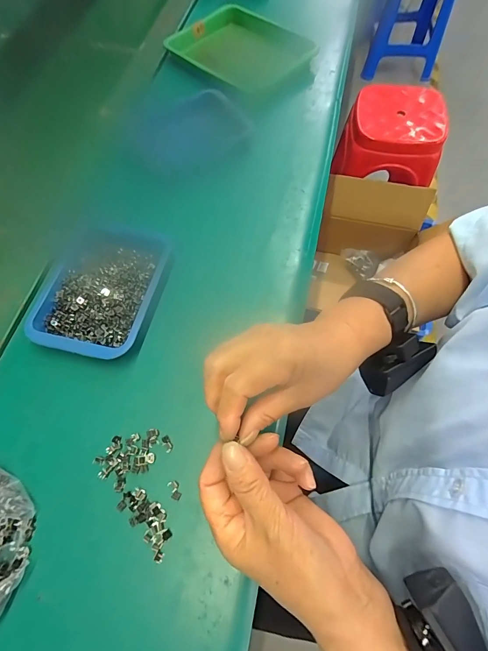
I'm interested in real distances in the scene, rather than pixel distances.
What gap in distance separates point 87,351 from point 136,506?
148 millimetres

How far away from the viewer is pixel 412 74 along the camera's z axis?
1789 mm

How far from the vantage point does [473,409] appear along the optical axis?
0.773 ft

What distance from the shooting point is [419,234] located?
1076mm

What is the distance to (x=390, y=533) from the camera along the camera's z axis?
0.27m

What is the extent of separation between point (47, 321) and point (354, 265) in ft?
3.50

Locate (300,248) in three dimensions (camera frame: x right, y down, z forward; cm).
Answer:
(6.7, -9.0, 39.1)

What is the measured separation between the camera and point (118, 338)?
346 millimetres

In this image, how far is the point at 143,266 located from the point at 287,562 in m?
0.31

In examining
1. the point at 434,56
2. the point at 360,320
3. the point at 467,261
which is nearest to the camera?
the point at 360,320

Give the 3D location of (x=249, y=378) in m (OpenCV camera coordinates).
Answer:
(0.003, 0.034, 0.213)

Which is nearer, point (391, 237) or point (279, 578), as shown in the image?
point (279, 578)

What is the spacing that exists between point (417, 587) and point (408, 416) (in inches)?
5.00

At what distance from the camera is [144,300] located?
0.36m

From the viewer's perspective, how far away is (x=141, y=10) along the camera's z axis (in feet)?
4.22

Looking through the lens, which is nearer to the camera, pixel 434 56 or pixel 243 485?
pixel 243 485

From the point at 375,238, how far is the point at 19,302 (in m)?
1.08

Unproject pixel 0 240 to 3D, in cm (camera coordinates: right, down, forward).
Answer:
(-30.6, -10.7, 41.6)

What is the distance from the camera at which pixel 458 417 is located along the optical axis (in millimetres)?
246

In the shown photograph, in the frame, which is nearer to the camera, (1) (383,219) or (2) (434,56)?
(1) (383,219)

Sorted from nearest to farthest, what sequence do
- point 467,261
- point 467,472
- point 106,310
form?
point 467,472, point 467,261, point 106,310

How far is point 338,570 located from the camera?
20.1cm
